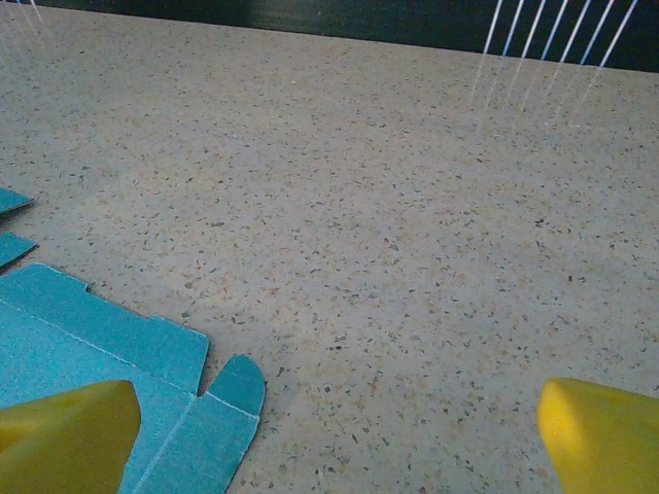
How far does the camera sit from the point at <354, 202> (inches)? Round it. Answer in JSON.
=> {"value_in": 10}
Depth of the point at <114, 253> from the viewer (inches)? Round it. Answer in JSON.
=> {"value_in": 9}
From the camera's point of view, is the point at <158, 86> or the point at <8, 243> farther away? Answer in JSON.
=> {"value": "point at <158, 86>"}
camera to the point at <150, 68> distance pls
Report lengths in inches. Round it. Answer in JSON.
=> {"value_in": 14}
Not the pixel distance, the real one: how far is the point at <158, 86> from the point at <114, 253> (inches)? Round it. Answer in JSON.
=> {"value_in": 7}
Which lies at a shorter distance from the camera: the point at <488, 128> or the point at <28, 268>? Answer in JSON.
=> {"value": "point at <28, 268>"}
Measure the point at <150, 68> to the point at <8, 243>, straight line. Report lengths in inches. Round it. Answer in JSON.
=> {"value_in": 8}
